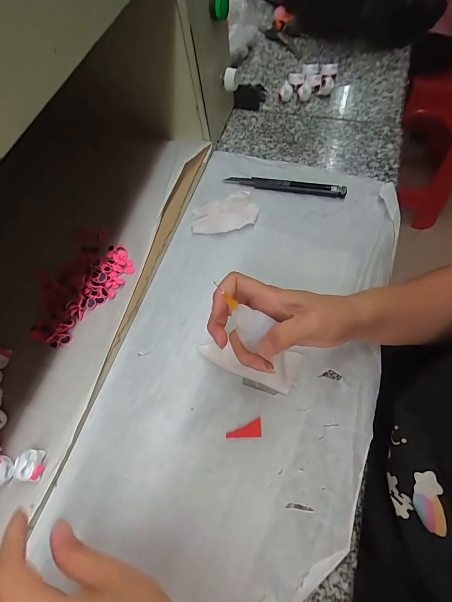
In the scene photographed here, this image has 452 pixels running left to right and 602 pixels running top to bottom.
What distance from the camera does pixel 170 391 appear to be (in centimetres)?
32.0

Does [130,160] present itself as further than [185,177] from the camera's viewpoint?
Yes

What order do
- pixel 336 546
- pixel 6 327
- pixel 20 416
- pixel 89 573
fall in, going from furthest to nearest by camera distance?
1. pixel 6 327
2. pixel 20 416
3. pixel 336 546
4. pixel 89 573

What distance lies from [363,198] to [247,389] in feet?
0.93

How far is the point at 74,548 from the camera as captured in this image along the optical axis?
0.19 m

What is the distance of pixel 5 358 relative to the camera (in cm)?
33.0

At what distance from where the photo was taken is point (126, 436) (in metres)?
0.31

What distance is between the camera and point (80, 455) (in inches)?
11.99

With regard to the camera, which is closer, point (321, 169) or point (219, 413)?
point (219, 413)

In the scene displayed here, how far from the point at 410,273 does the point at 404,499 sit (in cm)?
163.8

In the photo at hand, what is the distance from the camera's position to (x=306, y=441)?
287mm

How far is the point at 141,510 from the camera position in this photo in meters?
0.28

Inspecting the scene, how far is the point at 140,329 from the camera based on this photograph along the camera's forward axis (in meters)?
0.35

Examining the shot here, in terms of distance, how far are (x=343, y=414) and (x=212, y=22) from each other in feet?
1.49

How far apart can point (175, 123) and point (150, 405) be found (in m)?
0.37

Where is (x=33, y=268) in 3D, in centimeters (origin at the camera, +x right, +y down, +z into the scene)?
(-33.2, -5.6, 53.9)

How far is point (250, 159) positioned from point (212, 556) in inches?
17.97

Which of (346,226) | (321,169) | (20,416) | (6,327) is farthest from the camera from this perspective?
(6,327)

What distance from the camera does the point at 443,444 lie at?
10.04 inches

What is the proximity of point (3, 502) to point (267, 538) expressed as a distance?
9.19 inches

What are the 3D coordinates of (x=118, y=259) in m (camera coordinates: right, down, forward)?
(-0.128, -0.050, 0.371)

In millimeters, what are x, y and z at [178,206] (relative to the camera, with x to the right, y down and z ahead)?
(-62, -122, 403)

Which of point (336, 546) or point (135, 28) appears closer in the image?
point (336, 546)
